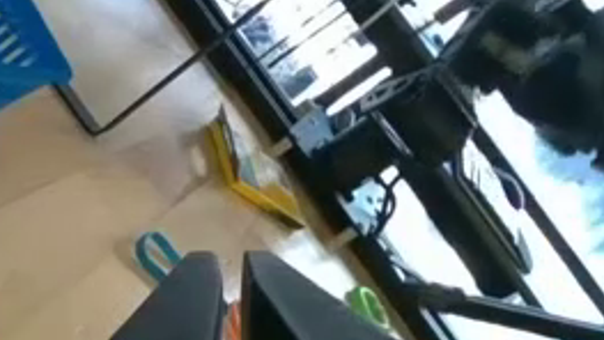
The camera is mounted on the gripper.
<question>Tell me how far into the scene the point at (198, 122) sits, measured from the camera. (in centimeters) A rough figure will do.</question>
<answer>About 59 cm.</answer>
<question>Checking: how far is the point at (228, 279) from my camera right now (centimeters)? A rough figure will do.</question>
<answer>About 47 cm.</answer>
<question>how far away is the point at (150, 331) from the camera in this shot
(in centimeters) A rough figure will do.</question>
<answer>About 8 cm.</answer>
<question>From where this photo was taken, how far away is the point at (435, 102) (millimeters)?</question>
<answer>About 728 mm.</answer>
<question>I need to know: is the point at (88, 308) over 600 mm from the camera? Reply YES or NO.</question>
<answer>NO.</answer>
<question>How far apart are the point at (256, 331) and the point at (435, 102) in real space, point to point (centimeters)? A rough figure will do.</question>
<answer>About 66 cm.</answer>
